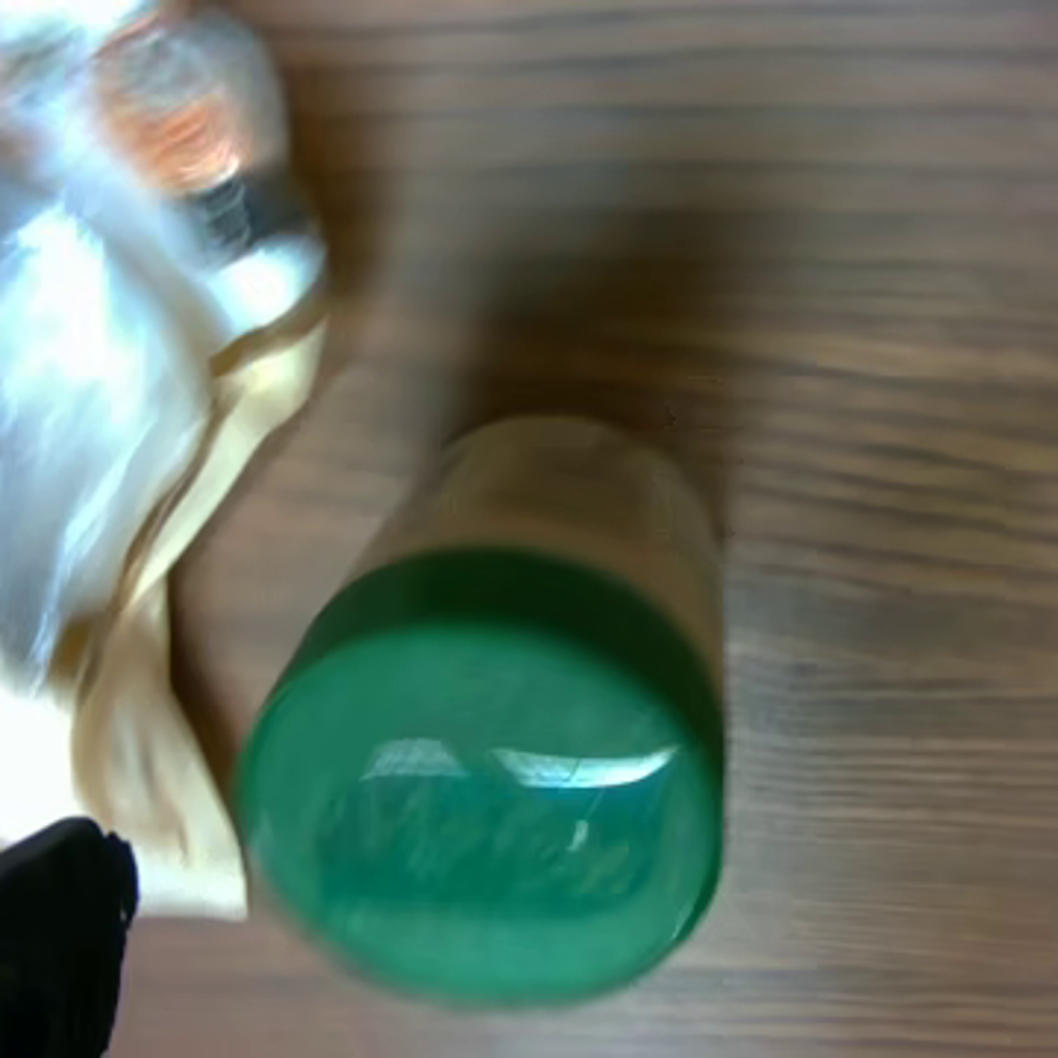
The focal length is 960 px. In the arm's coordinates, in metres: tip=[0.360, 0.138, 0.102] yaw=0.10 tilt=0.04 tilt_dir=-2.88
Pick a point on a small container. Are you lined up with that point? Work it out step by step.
Small container: pixel (483, 768)
Where the gripper would land: (624, 794)
Gap right in the picture ≈ -0.015 m
Gap up in the picture ≈ 0.002 m
Picture right, in the arm's axes = (cos(yaw), sin(yaw)) = (cos(0.10), sin(0.10)) = (0.995, 0.100)
Picture up, in the arm's axes = (-sin(yaw), cos(yaw)) = (-0.100, 0.995)
Move = gap right × picture right + gap up × picture up = -0.015 × (0.995, 0.100) + 0.002 × (-0.100, 0.995) = (-0.015, 0.000) m
Goal = tip + move = (0.360, 0.138) + (-0.015, 0.000) = (0.345, 0.138) m
Distance to move = √((-0.015)² + 0.000²) = 0.015 m
Lined up (within 0.02 m)? 0.015 < 0.02, so yes
